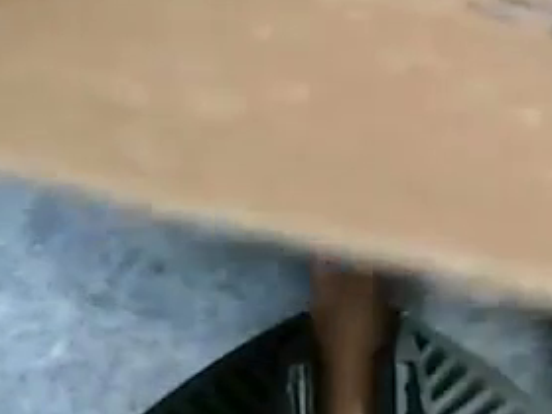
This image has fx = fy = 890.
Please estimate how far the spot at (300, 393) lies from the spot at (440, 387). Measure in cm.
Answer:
about 1.9 centimeters
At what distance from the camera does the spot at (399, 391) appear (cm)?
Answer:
about 10.7 centimeters
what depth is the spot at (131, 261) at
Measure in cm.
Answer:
about 11.5 centimeters
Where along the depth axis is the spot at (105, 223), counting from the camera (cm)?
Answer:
about 11.3 centimeters
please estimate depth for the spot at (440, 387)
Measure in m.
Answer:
about 0.102 meters
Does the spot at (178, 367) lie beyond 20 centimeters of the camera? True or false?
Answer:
false
